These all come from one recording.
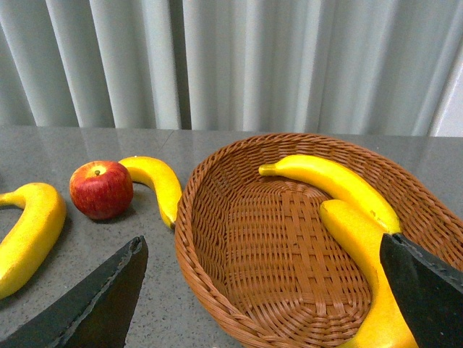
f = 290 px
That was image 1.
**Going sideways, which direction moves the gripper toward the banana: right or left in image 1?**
Left.

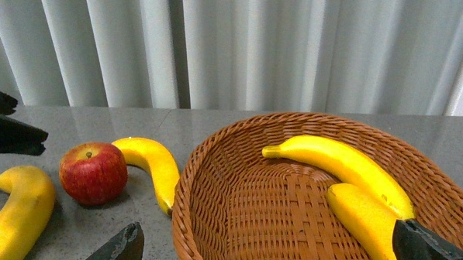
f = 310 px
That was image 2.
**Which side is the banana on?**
Left.

